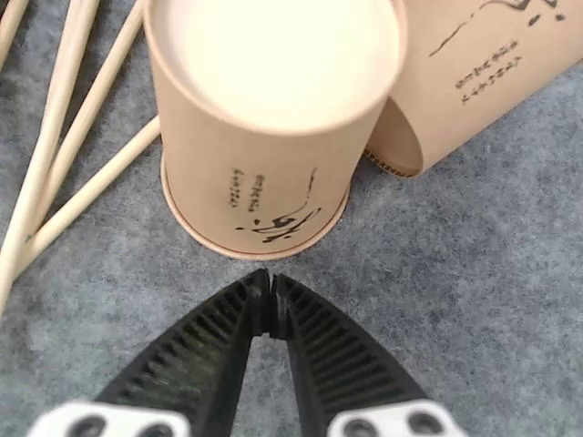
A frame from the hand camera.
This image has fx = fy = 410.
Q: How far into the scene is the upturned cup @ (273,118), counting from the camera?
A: ~8.1 cm.
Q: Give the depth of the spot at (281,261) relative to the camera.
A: ~15.7 cm.
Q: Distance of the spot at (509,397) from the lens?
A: ~15.6 cm.
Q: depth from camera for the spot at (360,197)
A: ~16.8 cm.
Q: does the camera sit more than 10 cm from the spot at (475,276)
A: Yep.
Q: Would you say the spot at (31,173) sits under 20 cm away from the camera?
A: Yep.
